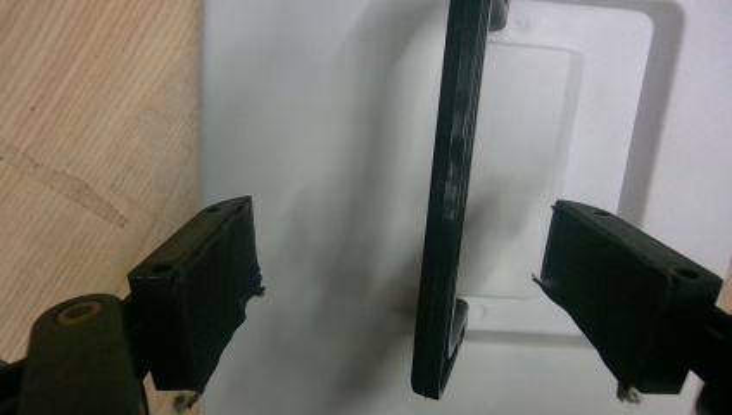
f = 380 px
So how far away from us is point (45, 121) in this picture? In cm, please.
14.1

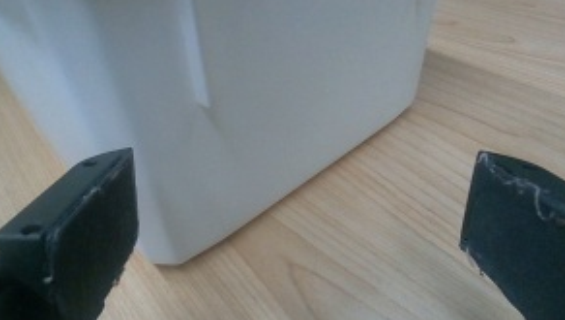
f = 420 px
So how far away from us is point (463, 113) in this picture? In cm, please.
22.2

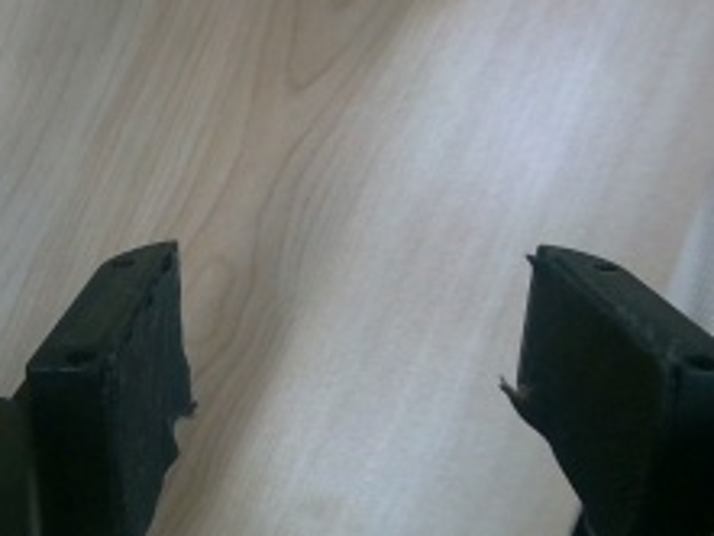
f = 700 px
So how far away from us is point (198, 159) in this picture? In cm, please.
19.4

